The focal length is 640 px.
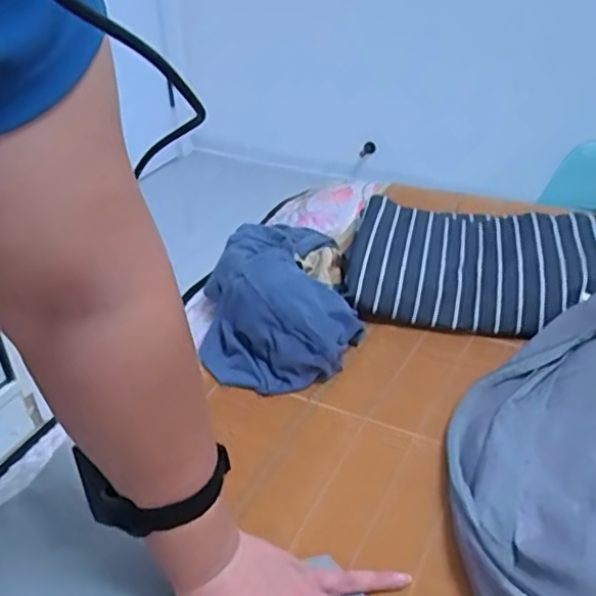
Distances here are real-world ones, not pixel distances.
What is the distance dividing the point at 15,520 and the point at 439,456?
1.294ft

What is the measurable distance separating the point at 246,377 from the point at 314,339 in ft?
0.30

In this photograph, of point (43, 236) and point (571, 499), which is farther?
point (571, 499)

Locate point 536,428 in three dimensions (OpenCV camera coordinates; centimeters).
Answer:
(23.1, 12.7, 62.1)

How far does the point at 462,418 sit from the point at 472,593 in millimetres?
200

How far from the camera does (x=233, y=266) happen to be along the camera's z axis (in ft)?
2.45

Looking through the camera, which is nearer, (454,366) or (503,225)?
(454,366)

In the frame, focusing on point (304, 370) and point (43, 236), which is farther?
point (304, 370)

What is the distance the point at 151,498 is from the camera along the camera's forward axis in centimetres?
40.5

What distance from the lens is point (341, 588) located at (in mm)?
505

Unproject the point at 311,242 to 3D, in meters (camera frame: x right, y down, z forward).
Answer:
(0.018, -0.075, 0.865)

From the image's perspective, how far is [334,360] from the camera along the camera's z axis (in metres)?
0.70

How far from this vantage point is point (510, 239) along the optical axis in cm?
83.8

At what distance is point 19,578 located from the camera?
51.2cm

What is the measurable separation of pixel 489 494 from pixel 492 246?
36.6 cm

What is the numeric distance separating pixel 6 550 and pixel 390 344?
45.5 cm

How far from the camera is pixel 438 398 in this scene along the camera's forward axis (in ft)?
2.26

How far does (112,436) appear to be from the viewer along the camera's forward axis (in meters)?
0.37

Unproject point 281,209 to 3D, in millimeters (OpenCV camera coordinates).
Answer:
(-28, -149, 1068)

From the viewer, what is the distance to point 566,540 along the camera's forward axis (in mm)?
500

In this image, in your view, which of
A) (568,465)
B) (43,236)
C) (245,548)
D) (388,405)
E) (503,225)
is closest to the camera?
(43,236)

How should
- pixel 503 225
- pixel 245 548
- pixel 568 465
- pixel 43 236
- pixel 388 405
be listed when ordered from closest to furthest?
1. pixel 43 236
2. pixel 245 548
3. pixel 568 465
4. pixel 388 405
5. pixel 503 225
